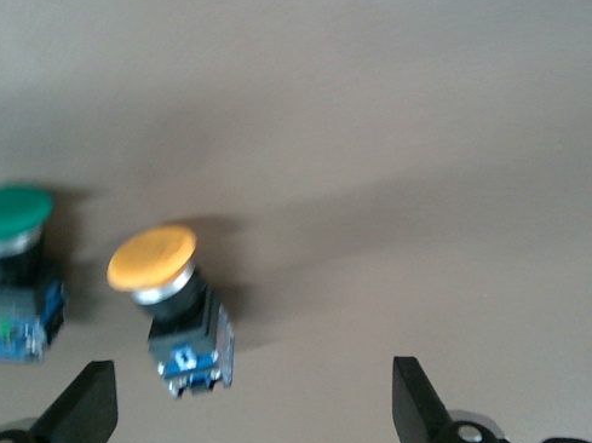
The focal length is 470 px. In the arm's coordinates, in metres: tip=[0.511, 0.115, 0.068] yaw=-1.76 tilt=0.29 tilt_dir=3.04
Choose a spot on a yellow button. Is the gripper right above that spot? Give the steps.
Yellow button: pixel (150, 259)
Going straight down, the gripper lands at: (262, 257)
Error right in the image ≈ -0.047 m
Error up in the image ≈ 0.018 m
Image right, in the arm's axes = (cos(yaw), sin(yaw)) = (cos(-1.76), sin(-1.76)) = (-0.188, -0.982)
Image up, in the arm's axes = (-sin(yaw), cos(yaw)) = (0.982, -0.188)
Move = error right × image right + error up × image up = -0.047 × (-0.188, -0.982) + 0.018 × (0.982, -0.188) = (0.027, 0.043) m
Goal = tip + move = (0.511, 0.115) + (0.027, 0.043) = (0.538, 0.158) m
Distance to move = √(0.027² + 0.043²) = 0.051 m
Lined up (within 0.02 m)? 0.051 ≥ 0.02, so no
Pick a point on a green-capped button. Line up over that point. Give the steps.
Green-capped button: pixel (1, 211)
Going straight down, the gripper lands at: (262, 257)
Error right in the image ≈ -0.110 m
Error up in the image ≈ 0.040 m
Image right, in the arm's axes = (cos(yaw), sin(yaw)) = (cos(-1.76), sin(-1.76)) = (-0.188, -0.982)
Image up, in the arm's axes = (-sin(yaw), cos(yaw)) = (0.982, -0.188)
Move = error right × image right + error up × image up = -0.110 × (-0.188, -0.982) + 0.040 × (0.982, -0.188) = (0.060, 0.101) m
Goal = tip + move = (0.511, 0.115) + (0.060, 0.101) = (0.571, 0.216) m
Distance to move = √(0.060² + 0.101²) = 0.117 m
Lined up before moving (within 0.02 m)? 0.117 ≥ 0.02, so no
